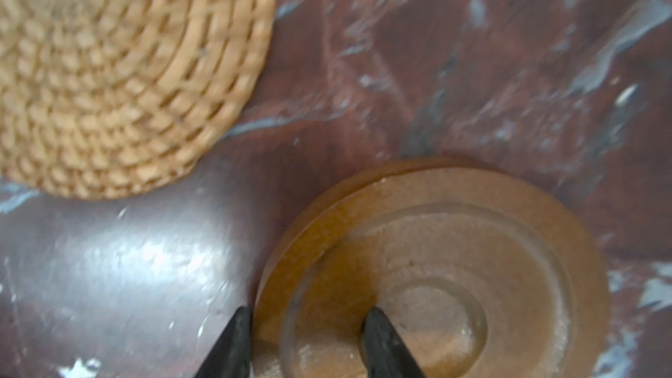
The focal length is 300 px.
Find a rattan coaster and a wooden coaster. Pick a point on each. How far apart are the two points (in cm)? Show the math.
Rattan coaster: pixel (78, 38), depth ≈ 7.4 cm
Wooden coaster: pixel (486, 251), depth ≈ 8.4 cm
Difference across the image ≈ 12.1 cm
Depth difference = 8.4 - 7.4 = 1.0 cm
Distance = sqrt(difference across the image^2 + depth difference^2) = sqrt(12.1^2 + 1.0^2) = 12.1 cm
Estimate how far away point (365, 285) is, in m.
0.087
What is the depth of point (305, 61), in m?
0.081
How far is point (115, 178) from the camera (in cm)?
8.2
